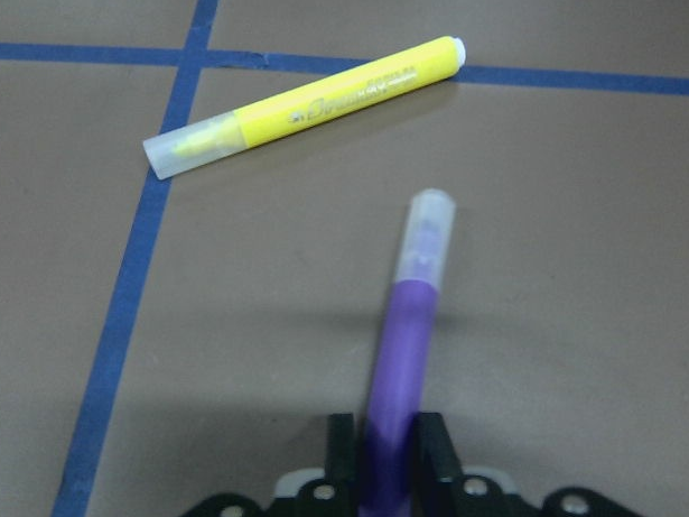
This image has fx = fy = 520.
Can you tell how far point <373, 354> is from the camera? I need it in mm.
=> 171 mm
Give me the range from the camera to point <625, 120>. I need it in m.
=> 0.211 m
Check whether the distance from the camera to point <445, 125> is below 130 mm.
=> no
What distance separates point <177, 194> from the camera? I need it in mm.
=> 197 mm
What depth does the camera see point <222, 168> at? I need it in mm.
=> 201 mm
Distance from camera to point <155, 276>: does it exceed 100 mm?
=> yes
